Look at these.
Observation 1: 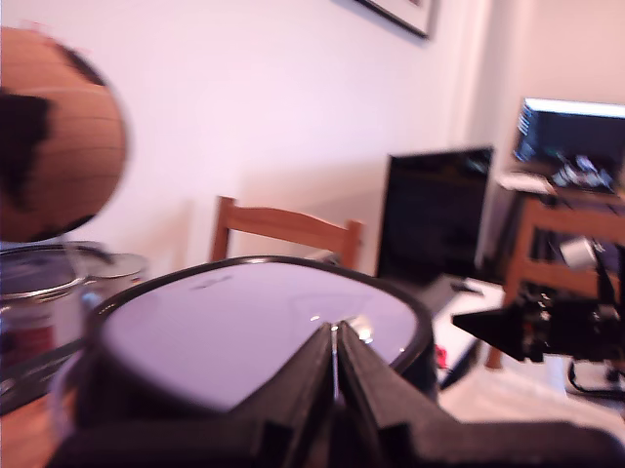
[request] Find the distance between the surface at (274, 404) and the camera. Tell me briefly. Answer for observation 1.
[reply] Estimated at 8.5 cm.
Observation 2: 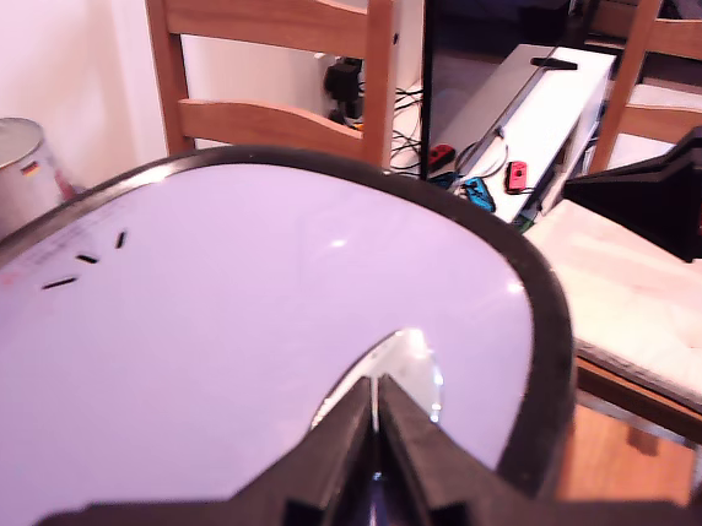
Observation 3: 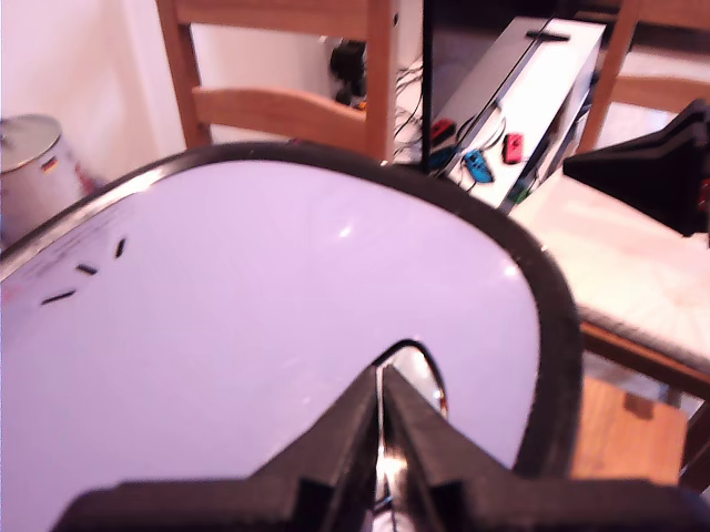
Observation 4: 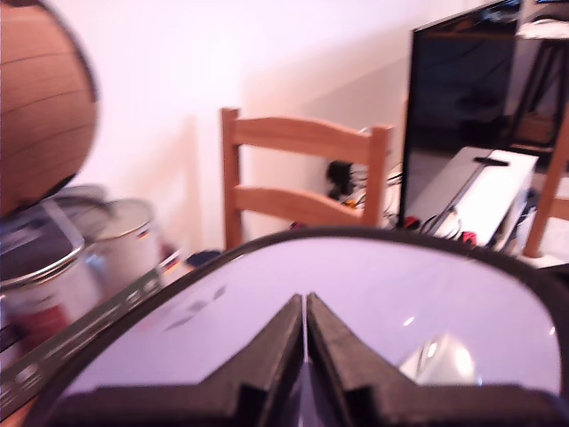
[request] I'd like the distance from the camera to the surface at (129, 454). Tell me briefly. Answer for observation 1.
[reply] 5.4 cm, roughly.
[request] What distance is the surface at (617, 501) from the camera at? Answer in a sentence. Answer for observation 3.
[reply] I'd say 5.3 cm.
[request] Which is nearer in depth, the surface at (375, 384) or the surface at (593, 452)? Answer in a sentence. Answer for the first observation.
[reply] It looks like the surface at (593, 452) is nearer.
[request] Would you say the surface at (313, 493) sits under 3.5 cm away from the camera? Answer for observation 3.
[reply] No
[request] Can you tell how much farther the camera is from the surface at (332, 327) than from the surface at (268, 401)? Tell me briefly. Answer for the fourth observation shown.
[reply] Close to 3.0 cm.
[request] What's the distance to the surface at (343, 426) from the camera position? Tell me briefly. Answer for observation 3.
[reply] Estimated at 9.7 cm.
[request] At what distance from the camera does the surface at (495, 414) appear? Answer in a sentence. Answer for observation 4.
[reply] It's roughly 5.1 cm from the lens.
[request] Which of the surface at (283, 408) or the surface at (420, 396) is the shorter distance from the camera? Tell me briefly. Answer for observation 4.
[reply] Should be the surface at (420, 396).
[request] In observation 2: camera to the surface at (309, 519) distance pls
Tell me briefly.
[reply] 6.7 cm, roughly.
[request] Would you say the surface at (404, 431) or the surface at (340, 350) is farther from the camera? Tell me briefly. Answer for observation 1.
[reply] the surface at (340, 350)
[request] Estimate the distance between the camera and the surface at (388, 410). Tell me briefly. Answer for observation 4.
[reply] 5.3 cm.
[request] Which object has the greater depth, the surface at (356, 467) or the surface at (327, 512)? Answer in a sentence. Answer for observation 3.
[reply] The surface at (356, 467) is deeper.
